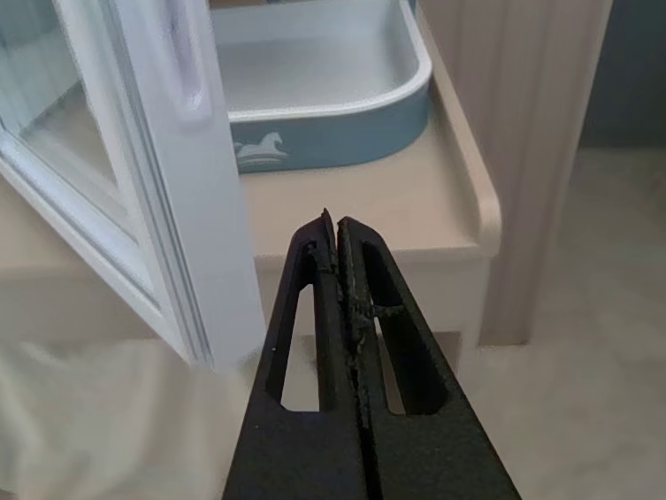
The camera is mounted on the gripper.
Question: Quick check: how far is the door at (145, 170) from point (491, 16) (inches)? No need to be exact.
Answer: Around 36 in.

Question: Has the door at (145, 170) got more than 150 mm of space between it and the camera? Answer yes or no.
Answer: yes

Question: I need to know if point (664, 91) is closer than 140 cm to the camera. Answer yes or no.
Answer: no

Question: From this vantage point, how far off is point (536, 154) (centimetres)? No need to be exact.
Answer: 117 cm, roughly.

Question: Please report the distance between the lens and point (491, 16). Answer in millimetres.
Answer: About 1008 mm from the camera.

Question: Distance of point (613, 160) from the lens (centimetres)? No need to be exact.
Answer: Close to 204 cm.

